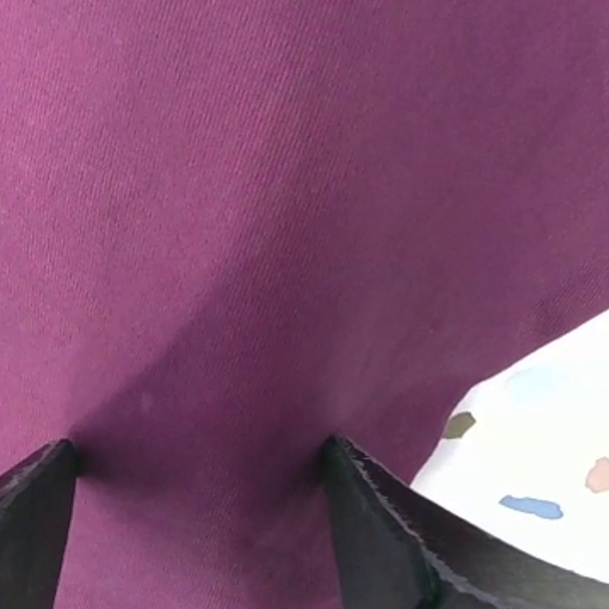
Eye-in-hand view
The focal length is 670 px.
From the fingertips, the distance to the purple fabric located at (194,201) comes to 2 in.
